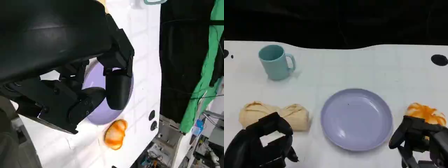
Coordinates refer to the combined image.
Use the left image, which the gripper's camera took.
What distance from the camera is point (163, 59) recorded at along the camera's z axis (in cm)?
87.7

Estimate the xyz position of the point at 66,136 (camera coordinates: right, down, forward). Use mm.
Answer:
(-116, 127, 337)

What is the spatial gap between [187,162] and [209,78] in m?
1.765

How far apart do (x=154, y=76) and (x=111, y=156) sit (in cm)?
35.4

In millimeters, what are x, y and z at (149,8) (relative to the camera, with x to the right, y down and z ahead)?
(111, -241, 430)

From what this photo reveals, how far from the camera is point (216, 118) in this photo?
3.970 ft

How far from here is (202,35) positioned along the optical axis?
0.701 metres

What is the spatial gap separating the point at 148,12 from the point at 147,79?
0.236 m

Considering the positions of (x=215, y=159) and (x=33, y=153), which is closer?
(x=33, y=153)

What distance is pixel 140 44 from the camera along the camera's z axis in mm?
452

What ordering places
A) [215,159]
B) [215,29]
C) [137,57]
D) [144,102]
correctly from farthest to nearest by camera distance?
[215,159] → [215,29] → [144,102] → [137,57]

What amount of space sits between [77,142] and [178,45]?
0.743m

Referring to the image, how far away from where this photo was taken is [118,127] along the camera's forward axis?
44.7 centimetres

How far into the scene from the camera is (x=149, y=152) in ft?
6.536

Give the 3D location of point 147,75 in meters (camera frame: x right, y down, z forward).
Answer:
(0.128, -0.035, 0.531)

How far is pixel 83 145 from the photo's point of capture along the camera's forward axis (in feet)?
1.275

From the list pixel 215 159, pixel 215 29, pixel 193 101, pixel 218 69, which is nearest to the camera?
pixel 215 29

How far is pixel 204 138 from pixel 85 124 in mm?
2052

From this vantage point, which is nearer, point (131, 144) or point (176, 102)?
point (131, 144)

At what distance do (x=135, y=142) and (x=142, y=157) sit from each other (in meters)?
0.630

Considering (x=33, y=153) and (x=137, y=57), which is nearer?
(x=137, y=57)

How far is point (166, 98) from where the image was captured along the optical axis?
959 mm

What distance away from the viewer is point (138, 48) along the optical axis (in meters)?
0.449
